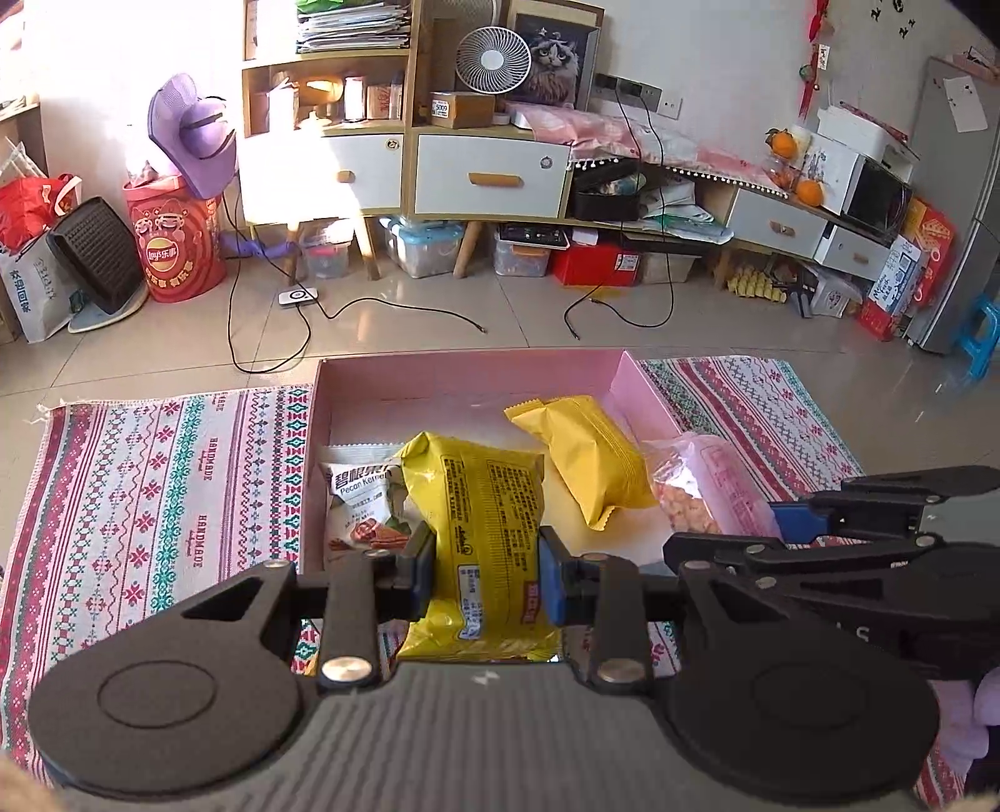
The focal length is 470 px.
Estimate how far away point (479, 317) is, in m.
1.075
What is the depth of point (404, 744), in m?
0.046
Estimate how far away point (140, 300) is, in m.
0.983
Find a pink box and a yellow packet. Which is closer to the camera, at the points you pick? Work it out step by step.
Pink box: at (366, 398), depth ≈ 35.9 cm
Yellow packet: at (602, 469), depth ≈ 28.0 cm
Compare the depths: 28.0 < 35.9
Answer: yellow packet
